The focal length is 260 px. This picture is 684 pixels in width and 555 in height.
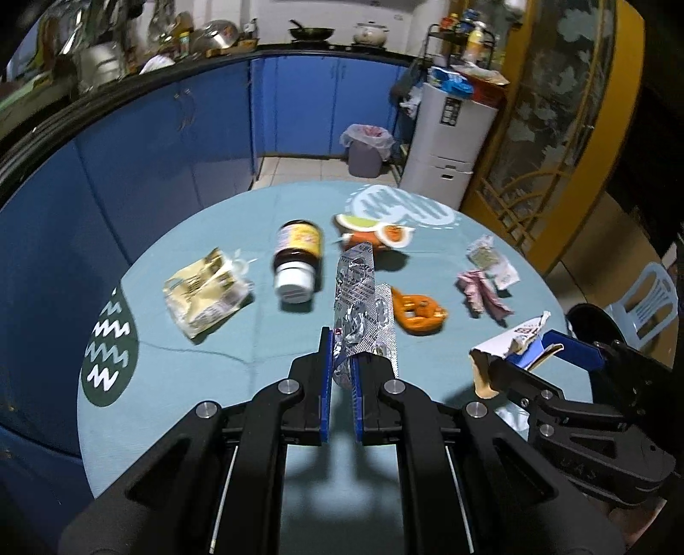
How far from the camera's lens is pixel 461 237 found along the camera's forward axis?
12.66 inches

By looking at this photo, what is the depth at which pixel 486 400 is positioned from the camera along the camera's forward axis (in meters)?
0.180

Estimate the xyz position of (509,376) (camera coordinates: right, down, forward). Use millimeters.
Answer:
(94, 57, 118)

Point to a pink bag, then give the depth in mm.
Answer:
[482,292], 244 mm

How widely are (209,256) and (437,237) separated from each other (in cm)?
26.0

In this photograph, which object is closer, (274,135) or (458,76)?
(458,76)

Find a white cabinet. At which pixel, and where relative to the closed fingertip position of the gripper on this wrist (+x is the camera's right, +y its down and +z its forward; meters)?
(449, 144), offset (0.502, -0.639, 0.916)

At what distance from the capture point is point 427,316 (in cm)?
21.6

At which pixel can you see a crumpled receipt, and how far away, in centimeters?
(491, 260), 26.7 centimeters

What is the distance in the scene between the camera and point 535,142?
77.5 centimetres

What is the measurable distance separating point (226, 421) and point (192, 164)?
761 millimetres

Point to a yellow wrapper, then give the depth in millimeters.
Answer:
(203, 290), 198 millimeters

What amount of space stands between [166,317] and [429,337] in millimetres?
238

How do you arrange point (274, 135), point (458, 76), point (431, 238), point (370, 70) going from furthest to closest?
point (274, 135) > point (370, 70) > point (458, 76) > point (431, 238)

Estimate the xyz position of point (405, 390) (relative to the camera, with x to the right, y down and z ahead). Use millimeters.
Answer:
(20, 37, 76)

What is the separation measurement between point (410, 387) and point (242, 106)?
129.2 centimetres

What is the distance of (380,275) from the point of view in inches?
10.26

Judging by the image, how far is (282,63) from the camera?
45.72 inches

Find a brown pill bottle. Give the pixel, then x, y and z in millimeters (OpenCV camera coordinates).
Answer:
(296,260), at (-36, -11, 211)

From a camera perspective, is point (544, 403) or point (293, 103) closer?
point (544, 403)

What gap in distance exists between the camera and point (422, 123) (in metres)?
1.029

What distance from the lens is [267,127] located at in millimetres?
1492

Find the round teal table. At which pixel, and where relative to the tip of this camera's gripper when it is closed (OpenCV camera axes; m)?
(240,341), offset (-0.082, 0.019, 0.065)
